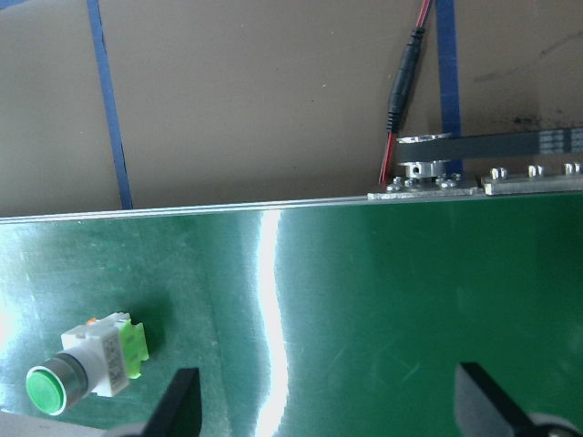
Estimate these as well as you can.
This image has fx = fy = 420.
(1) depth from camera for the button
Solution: Approx. 235 mm.
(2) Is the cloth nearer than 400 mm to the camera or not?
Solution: No cloth visible.
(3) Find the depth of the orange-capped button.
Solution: No orange-capped button in this image.
